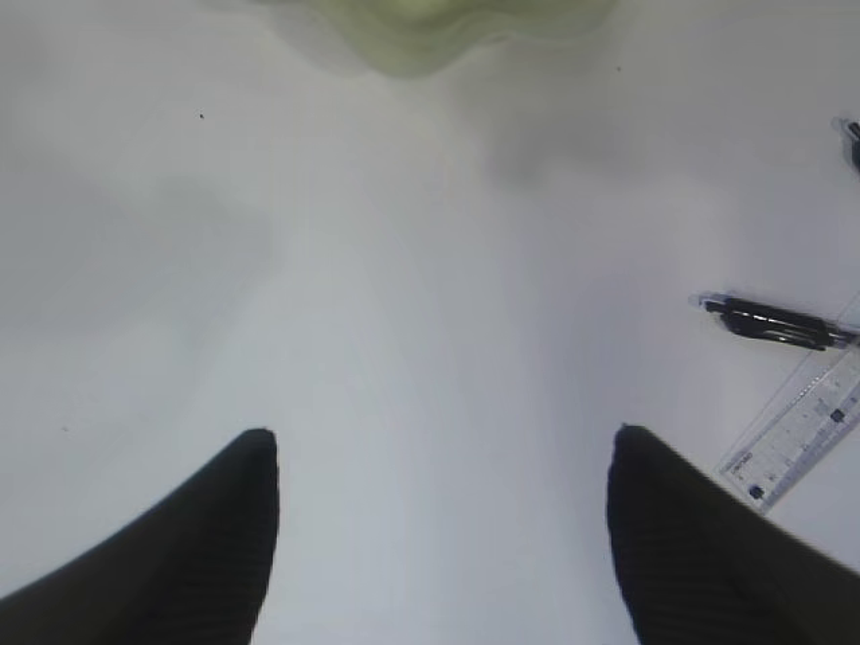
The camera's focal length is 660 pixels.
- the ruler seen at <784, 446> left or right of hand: right
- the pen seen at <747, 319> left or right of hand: right
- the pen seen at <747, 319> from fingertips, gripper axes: right: 14.0 cm, down: 4.3 cm and forward: 17.8 cm
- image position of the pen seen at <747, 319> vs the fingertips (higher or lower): higher
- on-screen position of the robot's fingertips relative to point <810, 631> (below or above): above
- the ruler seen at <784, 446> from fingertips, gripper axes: right: 15.9 cm, down: 10.0 cm and forward: 16.2 cm
